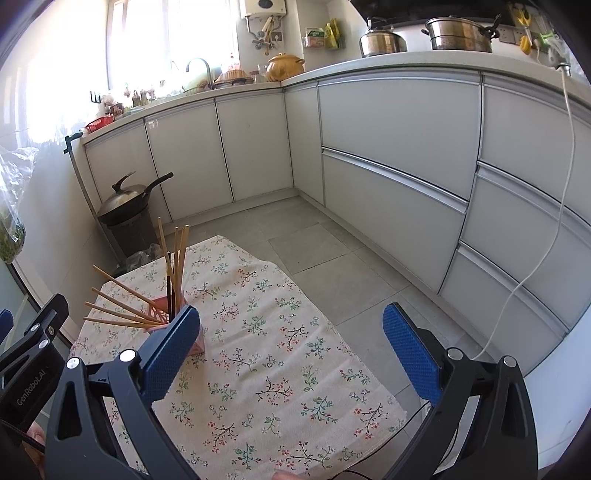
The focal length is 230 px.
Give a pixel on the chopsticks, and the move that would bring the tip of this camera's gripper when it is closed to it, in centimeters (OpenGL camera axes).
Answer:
[177,259], offset (-18.2, 1.3, -20.2)

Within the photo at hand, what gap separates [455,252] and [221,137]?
1211mm

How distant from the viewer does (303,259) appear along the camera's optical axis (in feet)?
3.235

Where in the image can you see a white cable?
(557, 230)

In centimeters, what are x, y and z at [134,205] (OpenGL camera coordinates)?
(-71.8, 17.6, -85.1)

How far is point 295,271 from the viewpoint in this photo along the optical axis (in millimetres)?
924

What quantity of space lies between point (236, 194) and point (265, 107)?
21.89 inches

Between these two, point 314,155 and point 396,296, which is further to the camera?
point 314,155

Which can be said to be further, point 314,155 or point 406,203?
point 314,155

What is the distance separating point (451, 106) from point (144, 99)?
1.879 meters

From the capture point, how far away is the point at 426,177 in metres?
0.535

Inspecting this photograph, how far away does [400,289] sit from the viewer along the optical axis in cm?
77.2

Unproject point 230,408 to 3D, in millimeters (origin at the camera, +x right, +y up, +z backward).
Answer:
(-94, -252, -273)

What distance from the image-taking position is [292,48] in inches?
50.38

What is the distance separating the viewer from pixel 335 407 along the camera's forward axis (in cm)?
26.5

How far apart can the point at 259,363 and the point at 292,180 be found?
1270mm

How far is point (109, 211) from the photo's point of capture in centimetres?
77.1

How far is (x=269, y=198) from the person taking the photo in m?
1.455

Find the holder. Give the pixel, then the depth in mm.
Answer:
(163, 314), 363 mm

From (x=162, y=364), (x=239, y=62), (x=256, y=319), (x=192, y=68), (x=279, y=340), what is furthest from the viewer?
(x=239, y=62)
